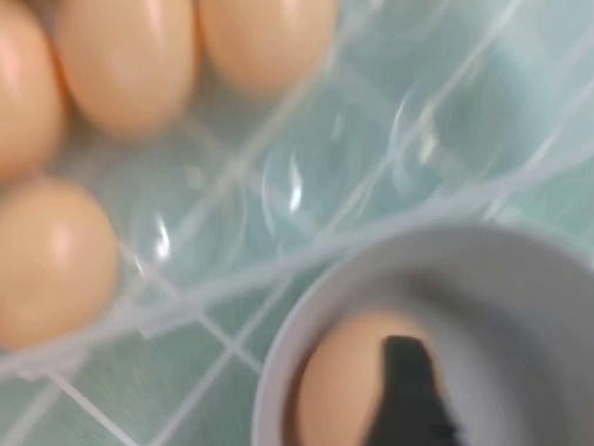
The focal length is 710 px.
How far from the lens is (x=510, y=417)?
24.0 cm

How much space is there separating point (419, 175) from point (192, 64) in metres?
0.088

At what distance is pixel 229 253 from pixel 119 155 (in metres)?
0.054

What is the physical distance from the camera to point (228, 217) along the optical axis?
26.0cm

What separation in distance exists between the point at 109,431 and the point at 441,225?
0.456 ft

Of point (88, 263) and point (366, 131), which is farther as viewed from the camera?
point (366, 131)

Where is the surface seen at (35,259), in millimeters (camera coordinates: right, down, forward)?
(-79, 11, 218)

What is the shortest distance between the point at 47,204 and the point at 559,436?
0.183 m

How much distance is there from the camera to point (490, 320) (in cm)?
24.1

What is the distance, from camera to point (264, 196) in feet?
0.855

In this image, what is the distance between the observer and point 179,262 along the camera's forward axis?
0.259 m

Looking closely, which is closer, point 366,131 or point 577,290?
point 577,290

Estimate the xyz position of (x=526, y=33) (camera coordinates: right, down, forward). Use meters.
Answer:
(0.085, -0.070, 0.263)

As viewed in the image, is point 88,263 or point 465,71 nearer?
point 88,263

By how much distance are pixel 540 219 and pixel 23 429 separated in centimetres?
19.8

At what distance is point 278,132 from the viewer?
0.264 meters

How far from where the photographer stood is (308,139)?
0.862 ft

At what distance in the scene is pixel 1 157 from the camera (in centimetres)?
22.9

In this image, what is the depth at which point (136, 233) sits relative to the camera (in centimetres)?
26.2

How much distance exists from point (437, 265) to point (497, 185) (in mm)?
47

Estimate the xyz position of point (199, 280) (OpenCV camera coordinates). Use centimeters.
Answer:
(-3.5, 2.1, 25.8)
